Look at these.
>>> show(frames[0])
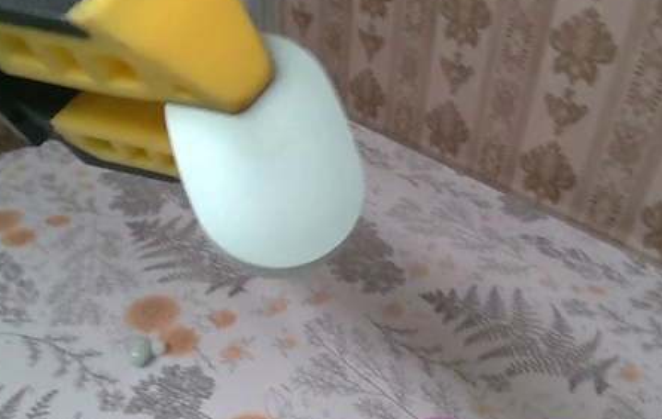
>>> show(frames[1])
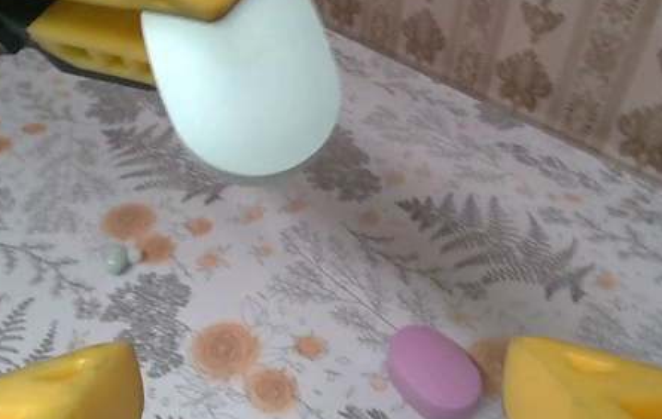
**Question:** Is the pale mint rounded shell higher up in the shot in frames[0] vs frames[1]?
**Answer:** no

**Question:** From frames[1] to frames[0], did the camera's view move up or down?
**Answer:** up

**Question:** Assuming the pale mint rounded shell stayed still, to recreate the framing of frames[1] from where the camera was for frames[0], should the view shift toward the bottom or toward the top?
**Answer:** toward the bottom

